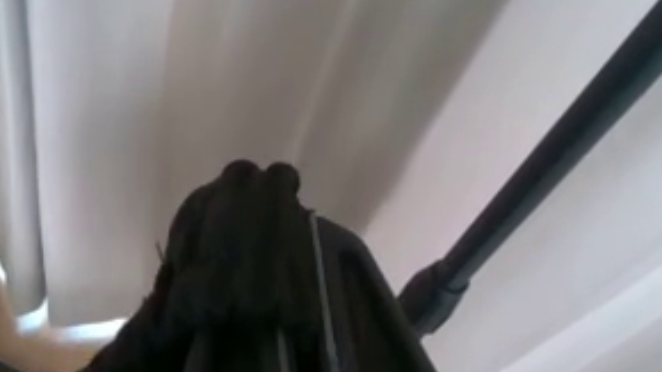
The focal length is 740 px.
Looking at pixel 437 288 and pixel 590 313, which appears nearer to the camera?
pixel 437 288

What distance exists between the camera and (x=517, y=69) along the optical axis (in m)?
0.575

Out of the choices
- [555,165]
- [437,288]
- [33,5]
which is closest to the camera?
[555,165]

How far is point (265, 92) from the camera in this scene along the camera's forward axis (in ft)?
2.328

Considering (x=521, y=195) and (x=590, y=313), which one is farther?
(x=590, y=313)

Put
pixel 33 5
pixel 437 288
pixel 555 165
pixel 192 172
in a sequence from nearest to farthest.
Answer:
pixel 555 165, pixel 437 288, pixel 33 5, pixel 192 172

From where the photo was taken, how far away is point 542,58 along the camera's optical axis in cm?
56.4

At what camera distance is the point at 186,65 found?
0.700m

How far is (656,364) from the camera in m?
0.818

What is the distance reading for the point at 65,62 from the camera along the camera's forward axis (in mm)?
714

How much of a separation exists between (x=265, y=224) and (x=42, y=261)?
1.043 meters

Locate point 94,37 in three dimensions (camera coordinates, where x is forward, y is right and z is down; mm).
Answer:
(699, -224, -140)

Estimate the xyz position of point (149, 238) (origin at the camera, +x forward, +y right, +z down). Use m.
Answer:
(0.994, -0.249, 0.072)

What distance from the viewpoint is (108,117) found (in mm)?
789

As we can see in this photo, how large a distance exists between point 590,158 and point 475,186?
9.6 centimetres

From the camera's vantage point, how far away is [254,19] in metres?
0.633

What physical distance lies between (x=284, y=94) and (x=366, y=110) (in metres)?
0.083

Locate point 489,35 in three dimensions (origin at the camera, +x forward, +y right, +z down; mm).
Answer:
(560, 109, -104)

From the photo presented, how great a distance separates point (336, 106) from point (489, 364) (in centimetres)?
37.9

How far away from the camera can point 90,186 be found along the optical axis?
2.876 feet

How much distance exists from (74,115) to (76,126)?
0.018 metres

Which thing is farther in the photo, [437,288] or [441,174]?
[441,174]

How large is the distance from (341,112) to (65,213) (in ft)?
1.354
